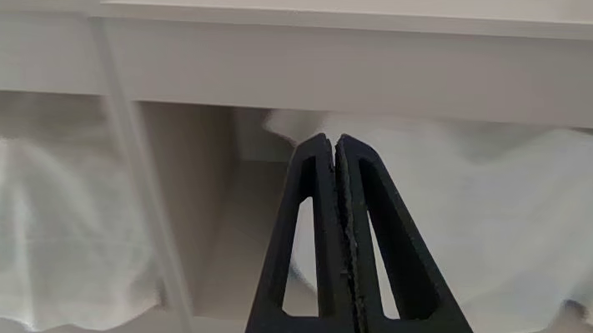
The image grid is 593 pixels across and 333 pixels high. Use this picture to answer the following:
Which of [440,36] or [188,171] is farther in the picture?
[188,171]

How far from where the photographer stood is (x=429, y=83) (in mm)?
462

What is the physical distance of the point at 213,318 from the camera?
0.78 metres

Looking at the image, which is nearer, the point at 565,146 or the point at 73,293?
the point at 565,146

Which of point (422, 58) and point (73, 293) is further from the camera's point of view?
point (73, 293)

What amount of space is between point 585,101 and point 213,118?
51.2 centimetres

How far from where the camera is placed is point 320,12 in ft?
1.39

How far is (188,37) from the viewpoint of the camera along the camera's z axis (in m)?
0.46

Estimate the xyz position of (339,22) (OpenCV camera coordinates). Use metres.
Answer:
(0.033, -0.112, 0.428)

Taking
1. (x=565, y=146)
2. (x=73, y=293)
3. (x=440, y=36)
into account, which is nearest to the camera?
(x=440, y=36)

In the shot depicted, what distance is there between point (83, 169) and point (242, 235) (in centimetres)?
26.9

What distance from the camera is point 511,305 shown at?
0.74 metres

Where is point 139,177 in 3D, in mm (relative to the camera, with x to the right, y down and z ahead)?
(-173, 12, 598)

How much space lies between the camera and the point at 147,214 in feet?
2.10

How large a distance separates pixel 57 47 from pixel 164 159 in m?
0.18

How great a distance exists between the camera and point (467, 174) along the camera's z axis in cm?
65.9

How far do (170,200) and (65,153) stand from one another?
20.7 cm

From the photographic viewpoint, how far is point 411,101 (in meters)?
0.48

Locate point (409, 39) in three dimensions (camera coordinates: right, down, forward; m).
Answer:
(0.089, -0.101, 0.435)

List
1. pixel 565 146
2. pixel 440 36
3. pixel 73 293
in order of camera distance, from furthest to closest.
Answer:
1. pixel 73 293
2. pixel 565 146
3. pixel 440 36

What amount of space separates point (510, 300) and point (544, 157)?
0.22 metres

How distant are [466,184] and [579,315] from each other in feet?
0.98

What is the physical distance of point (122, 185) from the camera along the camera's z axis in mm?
761
